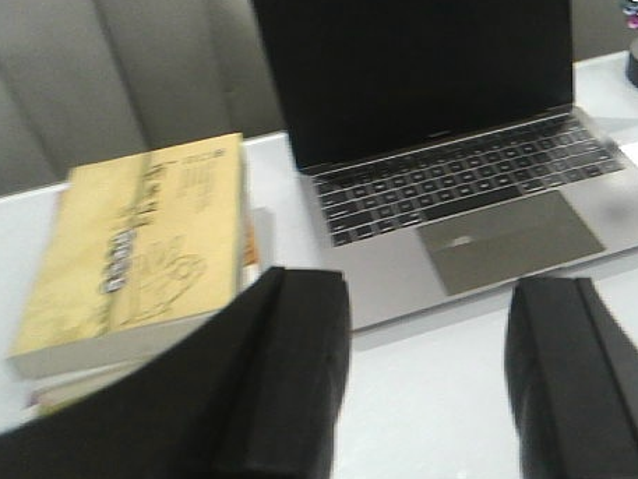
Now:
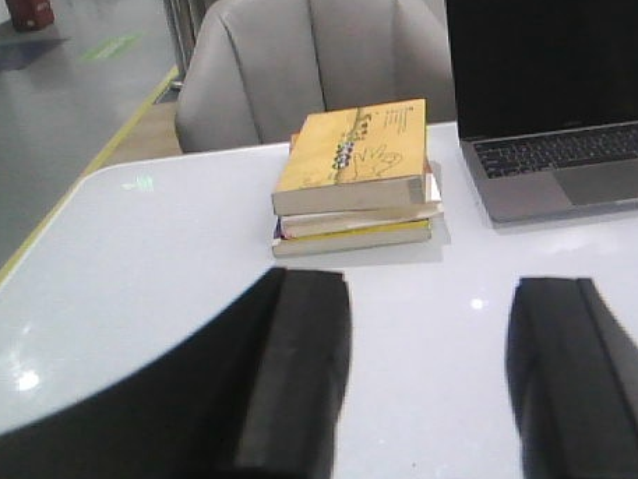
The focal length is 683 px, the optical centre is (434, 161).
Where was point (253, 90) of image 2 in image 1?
[18, 82]
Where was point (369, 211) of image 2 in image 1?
hidden
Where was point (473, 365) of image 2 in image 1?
out of view
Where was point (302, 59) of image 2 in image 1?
[83, 31]
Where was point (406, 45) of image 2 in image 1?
[224, 6]
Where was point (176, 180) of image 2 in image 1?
out of view
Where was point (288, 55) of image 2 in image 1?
[61, 28]
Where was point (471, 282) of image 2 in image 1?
hidden
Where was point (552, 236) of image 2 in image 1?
[420, 352]
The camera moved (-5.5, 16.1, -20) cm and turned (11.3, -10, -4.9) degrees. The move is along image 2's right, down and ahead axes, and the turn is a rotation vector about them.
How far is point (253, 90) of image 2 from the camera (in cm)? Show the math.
Match in image 1: (18, 82)
Lens distortion: small
With the camera's turn undone = (18, 82) rotated by (-11.3, 10, 4.9) degrees = (171, 191)
Parallax in y = 191 − 90 = 101 px
Pixels from centre = 191 − 161 = 30 px
Depth = (focal length × move down − pixels from centre × move ahead) ÷ parallax = (683 × 16.1 − 30 × (-20)) ÷ 101 = (10996.3 − (-600)) ÷ 101 = 11596.3 ÷ 101 = 114.8 cm
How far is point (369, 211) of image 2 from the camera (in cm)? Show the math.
Match in image 1: hidden, so can't triangulate
Depth ≈ 65.5 cm
